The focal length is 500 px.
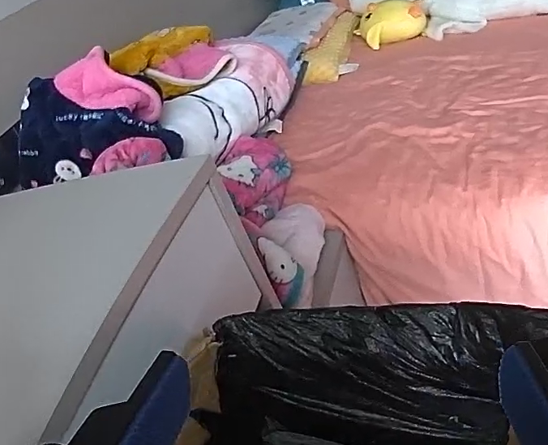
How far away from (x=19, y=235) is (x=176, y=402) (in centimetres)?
45.9

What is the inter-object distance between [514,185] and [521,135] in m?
0.144

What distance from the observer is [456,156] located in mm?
839

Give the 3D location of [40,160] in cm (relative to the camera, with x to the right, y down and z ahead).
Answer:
(-37.0, -9.6, 72.3)

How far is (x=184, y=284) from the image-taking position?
1.380ft

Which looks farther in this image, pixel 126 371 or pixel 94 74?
pixel 94 74

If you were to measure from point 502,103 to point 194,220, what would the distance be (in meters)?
0.763

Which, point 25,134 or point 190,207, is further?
point 25,134

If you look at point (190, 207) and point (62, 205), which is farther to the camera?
point (62, 205)

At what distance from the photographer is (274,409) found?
455mm

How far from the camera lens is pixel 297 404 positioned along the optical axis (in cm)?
43.6

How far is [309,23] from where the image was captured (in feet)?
4.779

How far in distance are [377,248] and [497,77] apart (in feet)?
1.757

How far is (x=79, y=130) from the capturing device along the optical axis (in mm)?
693

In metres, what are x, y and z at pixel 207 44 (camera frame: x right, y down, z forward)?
(-0.149, -0.376, 1.008)

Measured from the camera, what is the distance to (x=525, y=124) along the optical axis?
84.3 cm

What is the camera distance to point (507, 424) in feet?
1.222

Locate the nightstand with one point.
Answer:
(37,298)
